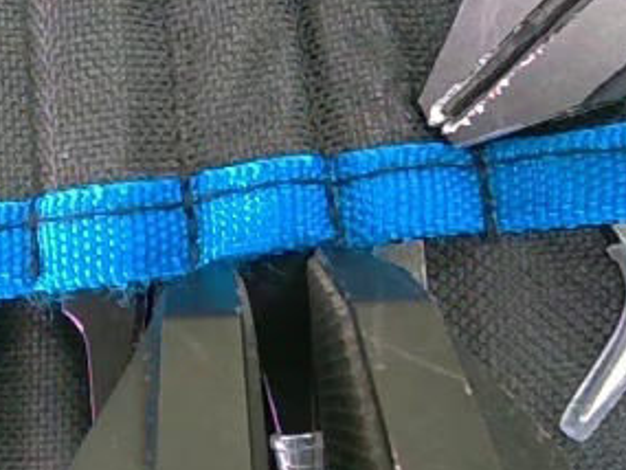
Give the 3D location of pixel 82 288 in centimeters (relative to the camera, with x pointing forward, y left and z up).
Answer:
(9.6, 2.6, -0.6)

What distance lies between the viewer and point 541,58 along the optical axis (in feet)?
0.290

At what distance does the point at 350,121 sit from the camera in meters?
0.102

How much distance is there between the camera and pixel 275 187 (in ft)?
0.316

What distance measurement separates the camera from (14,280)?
0.095m

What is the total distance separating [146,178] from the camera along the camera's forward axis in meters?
0.096

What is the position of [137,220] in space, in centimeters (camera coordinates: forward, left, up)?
(9.4, 2.0, 0.2)

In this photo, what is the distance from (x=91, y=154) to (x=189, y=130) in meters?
0.012

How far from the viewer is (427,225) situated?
100mm

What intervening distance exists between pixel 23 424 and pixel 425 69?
64 mm

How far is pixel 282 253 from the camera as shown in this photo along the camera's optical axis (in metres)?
0.098

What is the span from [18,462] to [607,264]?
2.86 inches

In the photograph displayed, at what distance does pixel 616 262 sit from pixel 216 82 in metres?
0.051

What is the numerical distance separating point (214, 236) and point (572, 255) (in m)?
0.043

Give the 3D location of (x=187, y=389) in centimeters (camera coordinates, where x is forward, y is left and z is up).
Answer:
(6.8, 1.0, -1.2)

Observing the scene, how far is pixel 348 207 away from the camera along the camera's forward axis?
100 mm

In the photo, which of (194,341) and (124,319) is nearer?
(194,341)

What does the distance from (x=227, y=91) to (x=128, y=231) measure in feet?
0.067

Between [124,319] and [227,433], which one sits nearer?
[227,433]

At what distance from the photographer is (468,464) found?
64 millimetres

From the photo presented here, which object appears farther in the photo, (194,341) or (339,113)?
(339,113)
